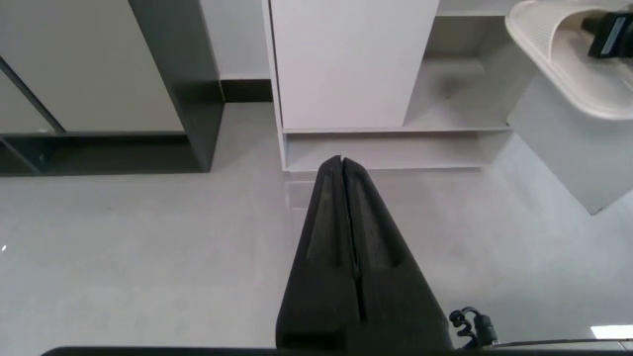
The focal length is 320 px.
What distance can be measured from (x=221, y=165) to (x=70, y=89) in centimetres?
32.0

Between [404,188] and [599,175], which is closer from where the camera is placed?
[599,175]

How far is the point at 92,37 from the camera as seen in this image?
1.598 feet

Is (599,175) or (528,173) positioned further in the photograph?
(528,173)

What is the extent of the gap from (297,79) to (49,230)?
23.85 inches

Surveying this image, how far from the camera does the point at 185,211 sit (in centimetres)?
70.1

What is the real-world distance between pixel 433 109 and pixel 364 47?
0.806ft

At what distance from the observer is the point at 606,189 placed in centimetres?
49.7

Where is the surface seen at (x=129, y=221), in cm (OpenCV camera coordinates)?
(-39.9, 8.2, 68.5)

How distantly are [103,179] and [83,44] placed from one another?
353 mm

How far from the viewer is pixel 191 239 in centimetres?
66.3

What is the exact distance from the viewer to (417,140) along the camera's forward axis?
0.787 meters

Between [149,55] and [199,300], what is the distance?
432 millimetres

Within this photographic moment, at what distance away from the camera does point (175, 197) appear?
0.721m

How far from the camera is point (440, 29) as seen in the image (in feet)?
2.450

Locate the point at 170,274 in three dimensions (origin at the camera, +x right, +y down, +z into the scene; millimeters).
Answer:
(-280, 178, 620)

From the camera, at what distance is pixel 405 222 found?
691mm

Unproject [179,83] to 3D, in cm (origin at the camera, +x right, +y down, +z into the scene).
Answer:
(-25.6, -18.7, 60.5)

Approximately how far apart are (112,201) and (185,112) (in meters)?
0.282

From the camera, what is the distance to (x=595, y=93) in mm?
367
